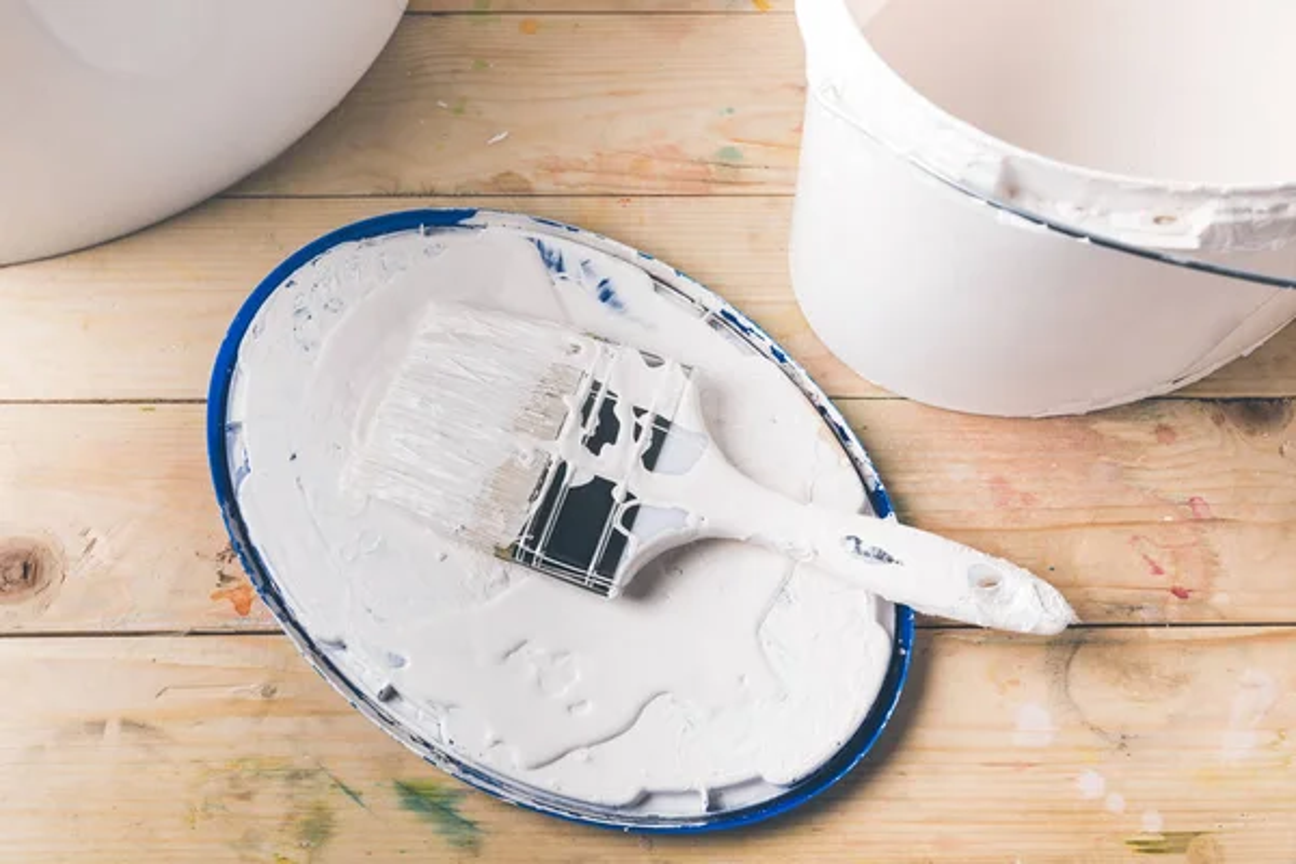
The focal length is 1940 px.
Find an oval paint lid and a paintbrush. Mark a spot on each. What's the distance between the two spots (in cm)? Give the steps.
Oval paint lid: pixel (370, 703), depth ~ 60.9 cm
Paintbrush: pixel (629, 471), depth ~ 61.9 cm
Gap across the image ~ 10.9 cm
Depth gap = 61.9 - 60.9 = 1.0 cm
Straight-line distance = sqrt(gap across the image**2 + depth gap**2) = sqrt(10.9**2 + 1.0**2) = 10.9 cm
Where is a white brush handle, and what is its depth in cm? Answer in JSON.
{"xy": [875, 556], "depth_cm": 59.8}
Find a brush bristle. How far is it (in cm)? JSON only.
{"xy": [471, 422], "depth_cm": 62.2}
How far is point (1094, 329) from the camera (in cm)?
61.5
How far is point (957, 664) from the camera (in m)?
0.636
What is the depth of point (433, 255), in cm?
67.1
